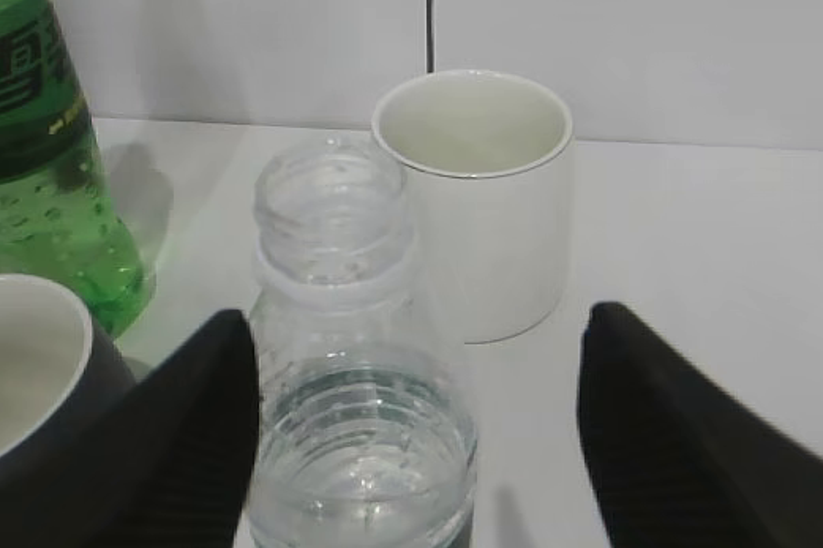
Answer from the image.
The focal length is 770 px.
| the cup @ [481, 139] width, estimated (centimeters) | 6.4 |
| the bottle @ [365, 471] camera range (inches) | 6.3 |
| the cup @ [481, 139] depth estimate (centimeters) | 35.2 |
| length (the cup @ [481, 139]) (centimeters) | 11.2 |
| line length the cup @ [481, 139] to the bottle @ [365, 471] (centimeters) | 21.4 |
